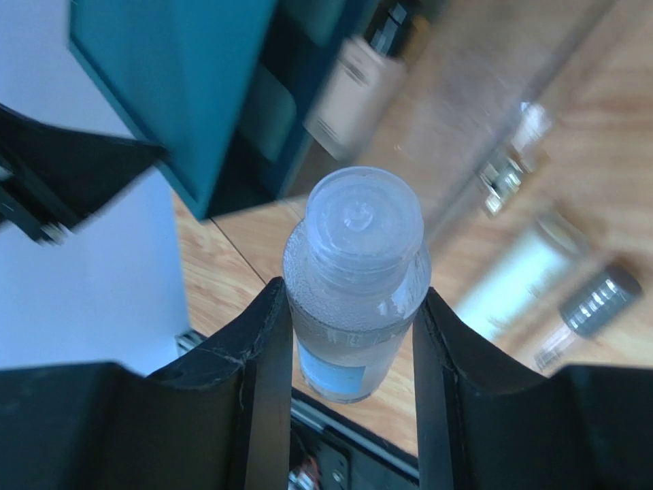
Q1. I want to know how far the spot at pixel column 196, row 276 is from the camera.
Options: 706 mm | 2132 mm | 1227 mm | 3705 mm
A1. 706 mm

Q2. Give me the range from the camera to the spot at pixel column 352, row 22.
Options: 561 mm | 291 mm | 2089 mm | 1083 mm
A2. 291 mm

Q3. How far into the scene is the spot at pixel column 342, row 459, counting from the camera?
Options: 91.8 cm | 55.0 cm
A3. 55.0 cm

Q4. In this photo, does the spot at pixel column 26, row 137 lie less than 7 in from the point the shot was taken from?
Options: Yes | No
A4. No

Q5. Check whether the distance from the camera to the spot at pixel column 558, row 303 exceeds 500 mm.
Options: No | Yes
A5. No

